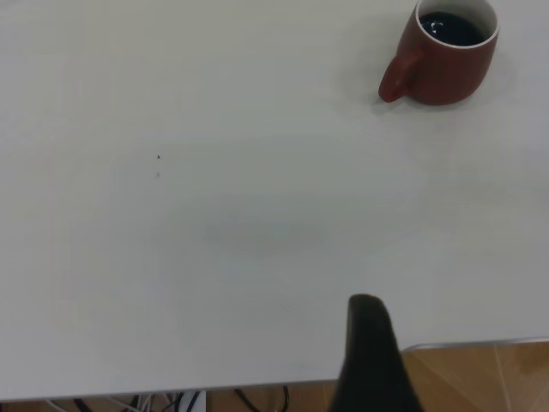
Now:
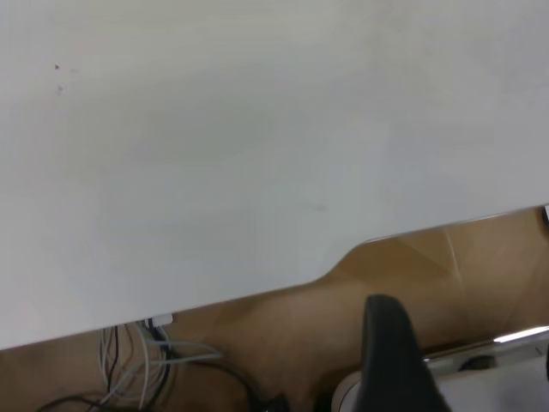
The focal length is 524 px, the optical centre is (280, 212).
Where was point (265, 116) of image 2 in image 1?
[332, 214]
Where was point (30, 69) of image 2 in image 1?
[137, 154]
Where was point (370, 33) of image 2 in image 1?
[435, 156]
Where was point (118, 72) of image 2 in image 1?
[209, 164]
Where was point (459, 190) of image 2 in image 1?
[515, 307]
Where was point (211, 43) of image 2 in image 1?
[292, 149]
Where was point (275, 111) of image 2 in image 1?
[342, 211]
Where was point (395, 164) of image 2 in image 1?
[452, 273]
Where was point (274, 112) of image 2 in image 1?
[341, 212]
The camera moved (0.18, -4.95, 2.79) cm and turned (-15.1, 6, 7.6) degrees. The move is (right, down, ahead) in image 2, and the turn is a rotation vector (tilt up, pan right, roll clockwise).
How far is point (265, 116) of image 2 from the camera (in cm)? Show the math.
In image 1: (332, 214)
Lens distortion: small
With the camera's turn undone = (332, 214) rotated by (15.1, -6, -7.6) degrees = (268, 70)
Shift in y = 70 - 116 = -46 px
Pixels from centre = 70 - 212 = -142 px
Depth = (focal length × move down - pixels from centre × move ahead) / shift = (524 × (-4.95) - (-142) × 2.79) / (-46) = (-2593.8 - (-396.18)) / (-46) = -2197.62 / (-46) = 47.8 cm
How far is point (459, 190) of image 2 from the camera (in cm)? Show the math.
In image 1: (515, 307)
Lens distortion: small
With the camera's turn undone = (515, 307) rotated by (15.1, -6, -7.6) degrees = (452, 140)
Shift in y = 140 - 190 = -50 px
Pixels from centre = 140 - 212 = -72 px
Depth = (focal length × move down - pixels from centre × move ahead) / shift = (524 × (-4.95) - (-72) × 2.79) / (-50) = (-2593.8 - (-200.88)) / (-50) = -2392.92 / (-50) = 47.9 cm
